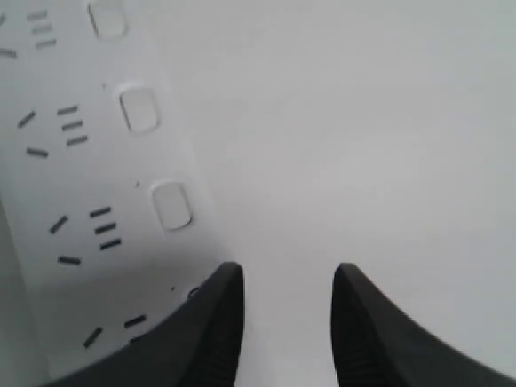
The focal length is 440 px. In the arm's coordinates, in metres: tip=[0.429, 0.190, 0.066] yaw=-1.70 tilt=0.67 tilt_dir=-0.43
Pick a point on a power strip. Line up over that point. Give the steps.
Power strip: pixel (81, 177)
Going straight down, the gripper lands at: (241, 320)
Offset right in the picture: about -0.068 m
Offset up in the picture: about 0.051 m
Picture right, in the arm's axes = (cos(yaw), sin(yaw)) = (cos(-1.70), sin(-1.70)) = (-0.129, -0.992)
Picture up, in the arm's axes = (-sin(yaw), cos(yaw)) = (0.992, -0.129)
Move = offset right * picture right + offset up * picture up = -0.068 * (-0.129, -0.992) + 0.051 * (0.992, -0.129) = (0.059, 0.061) m
Target = tip + move = (0.429, 0.190) + (0.059, 0.061) = (0.488, 0.251) m
Distance to move = sqrt(0.059^2 + 0.061^2) = 0.085 m
Lined up to begin with (within 0.02 m)? 0.085 >= 0.02, so no
